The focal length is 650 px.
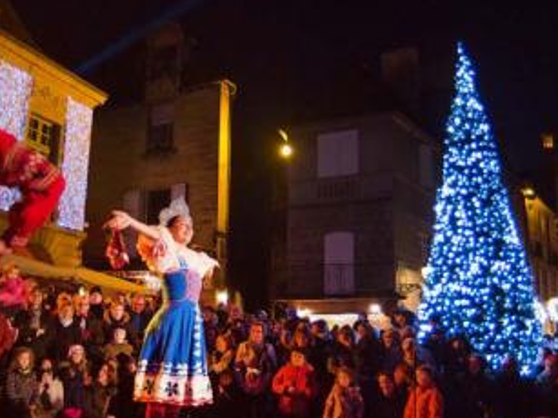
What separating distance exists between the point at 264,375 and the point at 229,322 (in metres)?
2.40

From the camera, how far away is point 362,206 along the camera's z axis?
995 inches

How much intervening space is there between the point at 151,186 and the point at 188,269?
19232mm

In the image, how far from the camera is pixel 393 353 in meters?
11.5

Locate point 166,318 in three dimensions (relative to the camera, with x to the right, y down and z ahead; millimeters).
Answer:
(-973, 938, 5464)

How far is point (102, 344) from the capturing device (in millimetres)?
10279

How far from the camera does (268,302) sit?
26.5m

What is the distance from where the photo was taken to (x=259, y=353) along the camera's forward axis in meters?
10.7

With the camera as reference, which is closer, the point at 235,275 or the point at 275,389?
the point at 275,389

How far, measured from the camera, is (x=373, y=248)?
81.0 feet

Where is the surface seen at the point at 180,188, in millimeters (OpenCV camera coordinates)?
(-3678, -777, 23668)

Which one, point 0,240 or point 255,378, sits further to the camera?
point 255,378

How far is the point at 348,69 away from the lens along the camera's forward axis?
2809cm

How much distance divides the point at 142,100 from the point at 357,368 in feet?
55.2

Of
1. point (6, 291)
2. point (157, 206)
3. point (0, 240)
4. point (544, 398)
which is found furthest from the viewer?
point (157, 206)

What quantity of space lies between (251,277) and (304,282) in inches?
92.4

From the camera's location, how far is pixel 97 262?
2443 cm

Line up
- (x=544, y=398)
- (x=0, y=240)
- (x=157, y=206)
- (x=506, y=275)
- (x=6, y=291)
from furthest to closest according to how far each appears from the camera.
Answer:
(x=157, y=206) → (x=506, y=275) → (x=544, y=398) → (x=6, y=291) → (x=0, y=240)

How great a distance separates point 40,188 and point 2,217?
14.2 metres

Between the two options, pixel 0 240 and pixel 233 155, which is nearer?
pixel 0 240

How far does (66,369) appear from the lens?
343 inches

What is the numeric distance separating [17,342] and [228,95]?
54.4 ft

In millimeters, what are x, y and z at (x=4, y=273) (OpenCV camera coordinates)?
(-3982, 935, 9035)
